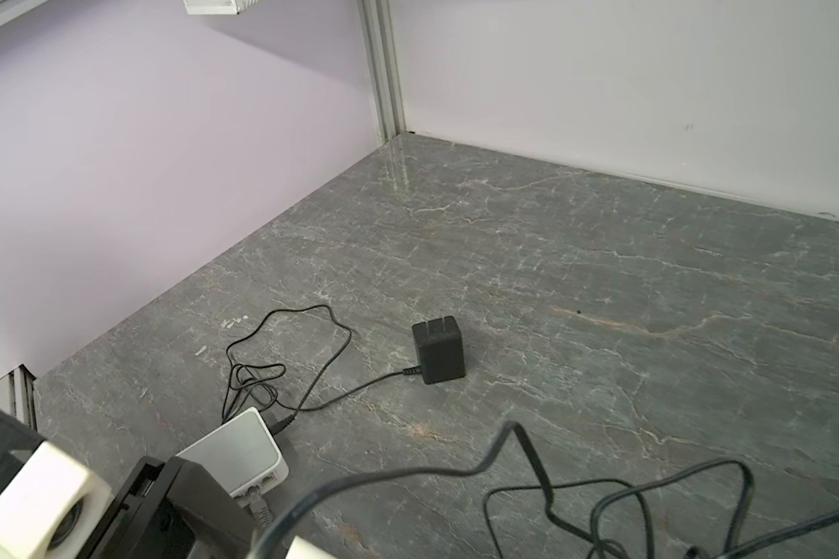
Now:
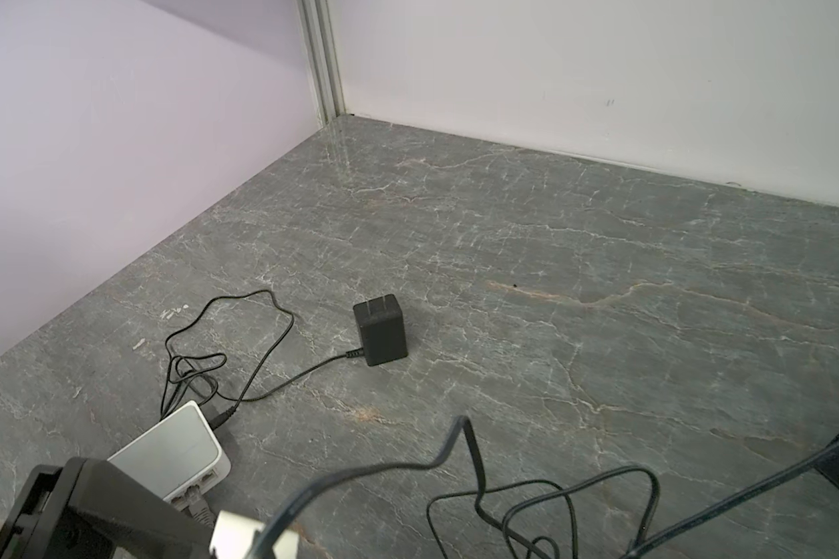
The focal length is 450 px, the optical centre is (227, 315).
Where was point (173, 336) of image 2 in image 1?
[233, 345]
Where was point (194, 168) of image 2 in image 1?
[255, 184]
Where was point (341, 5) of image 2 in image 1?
[406, 28]
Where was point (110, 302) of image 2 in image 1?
[173, 310]
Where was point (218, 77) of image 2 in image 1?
[281, 98]
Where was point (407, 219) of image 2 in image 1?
[468, 240]
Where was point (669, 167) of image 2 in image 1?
[753, 195]
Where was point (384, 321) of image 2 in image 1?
[443, 342]
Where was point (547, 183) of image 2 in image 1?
[617, 208]
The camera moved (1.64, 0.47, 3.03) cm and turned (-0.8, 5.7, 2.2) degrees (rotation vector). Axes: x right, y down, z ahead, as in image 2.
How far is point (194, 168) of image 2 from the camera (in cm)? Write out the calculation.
In image 1: (255, 184)
Lens distortion: small, but non-square pixels can throw off triangulation
Depth ≈ 71.4 cm
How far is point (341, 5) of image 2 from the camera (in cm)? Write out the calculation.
In image 1: (406, 28)
Lens distortion: small, but non-square pixels can throw off triangulation
Depth ≈ 65.9 cm
